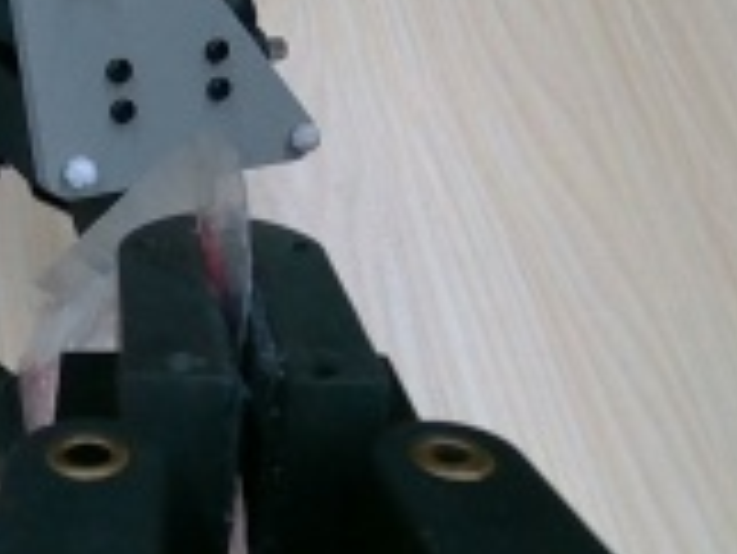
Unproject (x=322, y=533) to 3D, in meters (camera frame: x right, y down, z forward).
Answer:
(-0.004, 0.020, 0.082)

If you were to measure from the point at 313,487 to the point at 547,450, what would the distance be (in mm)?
340

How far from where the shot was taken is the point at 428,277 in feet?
1.376

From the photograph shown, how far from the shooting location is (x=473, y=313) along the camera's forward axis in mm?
420

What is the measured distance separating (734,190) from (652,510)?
15.3 centimetres

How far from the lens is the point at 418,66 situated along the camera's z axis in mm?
454

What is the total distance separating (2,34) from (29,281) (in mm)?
196

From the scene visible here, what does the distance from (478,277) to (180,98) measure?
26.1 centimetres

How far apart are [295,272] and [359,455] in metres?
0.024

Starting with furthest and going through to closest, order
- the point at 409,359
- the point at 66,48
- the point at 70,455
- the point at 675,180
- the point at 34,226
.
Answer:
1. the point at 675,180
2. the point at 409,359
3. the point at 34,226
4. the point at 66,48
5. the point at 70,455

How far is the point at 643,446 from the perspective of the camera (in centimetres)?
42.5

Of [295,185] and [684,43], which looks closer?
[295,185]

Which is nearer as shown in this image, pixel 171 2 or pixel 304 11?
pixel 171 2

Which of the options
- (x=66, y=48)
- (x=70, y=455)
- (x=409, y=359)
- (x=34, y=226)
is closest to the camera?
(x=70, y=455)

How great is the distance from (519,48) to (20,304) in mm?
255

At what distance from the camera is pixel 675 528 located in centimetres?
41.8

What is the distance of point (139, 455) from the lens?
70 mm

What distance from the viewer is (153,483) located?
67 mm

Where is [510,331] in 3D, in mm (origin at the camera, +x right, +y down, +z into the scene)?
(53, 21, 423)

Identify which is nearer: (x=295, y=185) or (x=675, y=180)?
(x=295, y=185)

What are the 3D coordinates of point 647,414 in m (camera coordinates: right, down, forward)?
(0.105, 0.054, 0.431)

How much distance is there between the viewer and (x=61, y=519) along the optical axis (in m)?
0.062

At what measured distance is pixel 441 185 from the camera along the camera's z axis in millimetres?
436
